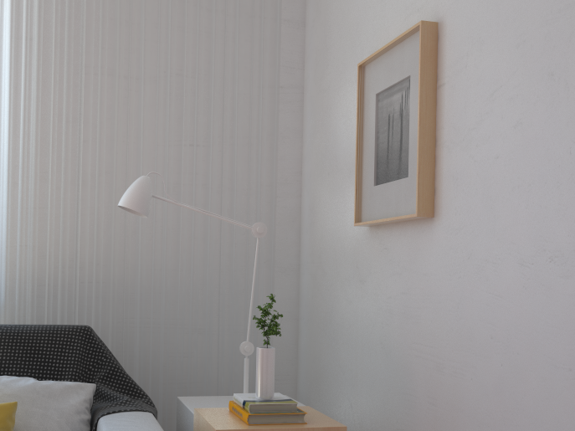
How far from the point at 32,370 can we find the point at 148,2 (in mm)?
1461

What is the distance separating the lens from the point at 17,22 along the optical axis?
2716 mm

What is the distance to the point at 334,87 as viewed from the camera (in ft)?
9.15

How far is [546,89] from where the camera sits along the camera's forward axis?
5.25ft

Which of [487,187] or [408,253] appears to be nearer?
[487,187]

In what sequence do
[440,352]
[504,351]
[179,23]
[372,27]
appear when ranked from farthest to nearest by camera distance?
1. [179,23]
2. [372,27]
3. [440,352]
4. [504,351]

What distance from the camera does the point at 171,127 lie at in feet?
9.45

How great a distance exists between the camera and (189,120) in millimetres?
2882

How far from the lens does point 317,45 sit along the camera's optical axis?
299cm

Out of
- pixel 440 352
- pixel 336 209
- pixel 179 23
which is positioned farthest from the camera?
pixel 179 23

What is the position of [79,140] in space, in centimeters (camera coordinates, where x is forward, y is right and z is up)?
(276, -78, 28)

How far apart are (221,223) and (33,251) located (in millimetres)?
717

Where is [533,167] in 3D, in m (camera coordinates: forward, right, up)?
(1.63, 0.52, 0.10)

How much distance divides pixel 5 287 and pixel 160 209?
0.64 metres

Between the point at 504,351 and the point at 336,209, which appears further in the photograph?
the point at 336,209

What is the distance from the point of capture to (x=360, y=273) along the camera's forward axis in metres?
2.47

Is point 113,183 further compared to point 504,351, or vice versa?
point 113,183

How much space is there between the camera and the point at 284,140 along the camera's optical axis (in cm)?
308

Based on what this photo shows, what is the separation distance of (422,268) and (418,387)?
1.07 ft

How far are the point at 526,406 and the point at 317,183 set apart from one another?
1.47 metres

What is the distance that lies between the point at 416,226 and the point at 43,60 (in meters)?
1.53

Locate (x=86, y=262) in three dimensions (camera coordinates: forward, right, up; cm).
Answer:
(274, -76, -17)

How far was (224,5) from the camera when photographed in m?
2.95
